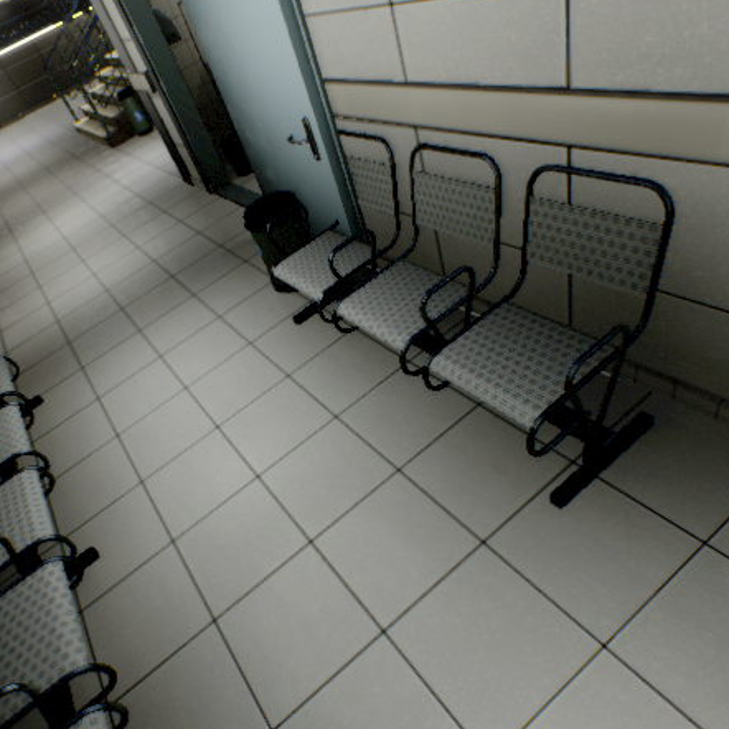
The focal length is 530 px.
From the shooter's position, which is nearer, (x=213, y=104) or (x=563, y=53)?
(x=563, y=53)

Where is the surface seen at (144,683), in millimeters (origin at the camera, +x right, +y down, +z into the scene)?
(-864, 1252, 1910)

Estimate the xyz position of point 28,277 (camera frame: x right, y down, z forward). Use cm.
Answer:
(-362, -92, 543)

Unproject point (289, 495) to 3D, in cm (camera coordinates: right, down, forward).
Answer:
(-36, 62, 241)

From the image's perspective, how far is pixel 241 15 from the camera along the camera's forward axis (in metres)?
2.78

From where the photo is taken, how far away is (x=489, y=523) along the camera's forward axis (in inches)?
81.4

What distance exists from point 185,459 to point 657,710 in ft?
7.37

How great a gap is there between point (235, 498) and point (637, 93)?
217cm

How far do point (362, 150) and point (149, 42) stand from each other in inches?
117

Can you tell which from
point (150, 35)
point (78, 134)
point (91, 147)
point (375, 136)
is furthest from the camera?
point (78, 134)

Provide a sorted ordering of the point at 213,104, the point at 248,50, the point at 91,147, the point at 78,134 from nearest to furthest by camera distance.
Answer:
the point at 248,50, the point at 213,104, the point at 91,147, the point at 78,134

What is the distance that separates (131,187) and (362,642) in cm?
652

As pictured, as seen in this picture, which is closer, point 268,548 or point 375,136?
point 268,548

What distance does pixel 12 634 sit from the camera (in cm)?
168

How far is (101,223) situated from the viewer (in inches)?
236

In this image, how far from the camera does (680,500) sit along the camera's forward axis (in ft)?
6.43

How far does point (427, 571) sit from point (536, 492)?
1.75ft

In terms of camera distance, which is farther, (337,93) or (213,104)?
(213,104)

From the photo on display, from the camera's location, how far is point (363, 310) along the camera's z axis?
2508 millimetres

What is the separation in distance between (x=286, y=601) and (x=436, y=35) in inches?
89.8

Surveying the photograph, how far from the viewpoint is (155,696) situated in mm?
1862

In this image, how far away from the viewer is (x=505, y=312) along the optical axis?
223 centimetres

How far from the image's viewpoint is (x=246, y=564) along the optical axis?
2191mm
